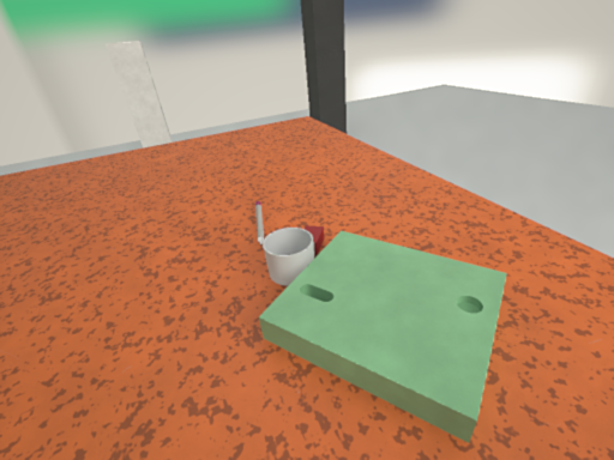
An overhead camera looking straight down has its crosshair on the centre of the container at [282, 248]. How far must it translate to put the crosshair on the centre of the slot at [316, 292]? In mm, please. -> 81 mm
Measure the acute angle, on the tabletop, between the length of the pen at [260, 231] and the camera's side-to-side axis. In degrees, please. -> 81°
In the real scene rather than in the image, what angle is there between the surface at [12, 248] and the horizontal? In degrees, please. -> 0°
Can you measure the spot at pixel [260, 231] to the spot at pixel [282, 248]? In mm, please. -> 67 mm
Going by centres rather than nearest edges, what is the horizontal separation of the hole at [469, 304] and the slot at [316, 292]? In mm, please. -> 140 mm
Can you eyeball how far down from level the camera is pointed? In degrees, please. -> 32°
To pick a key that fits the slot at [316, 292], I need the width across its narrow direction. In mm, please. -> 15 mm
